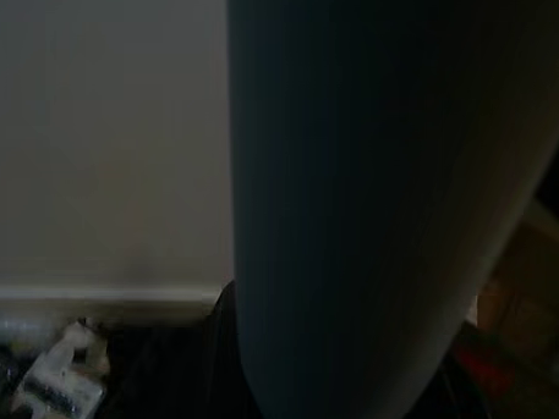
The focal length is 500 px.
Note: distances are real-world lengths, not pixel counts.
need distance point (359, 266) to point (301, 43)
2.4 cm
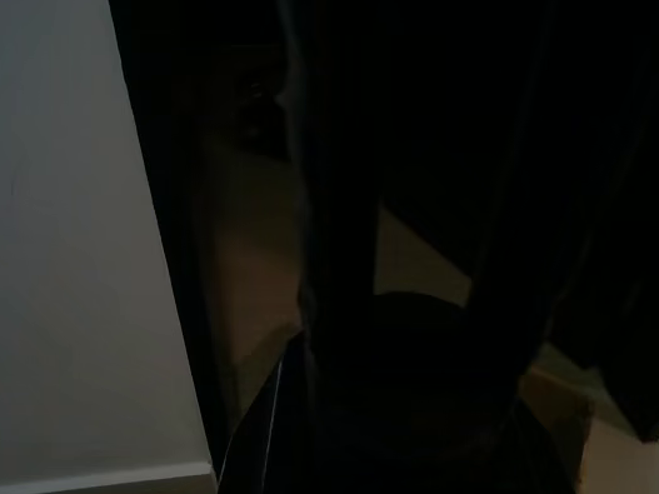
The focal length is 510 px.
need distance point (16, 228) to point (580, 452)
79.4 cm
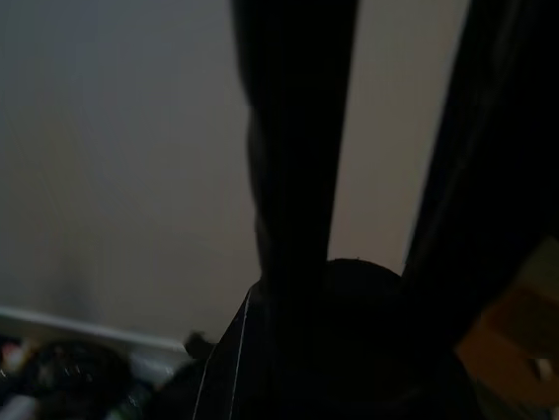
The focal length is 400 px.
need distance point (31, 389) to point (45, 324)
13.6 cm
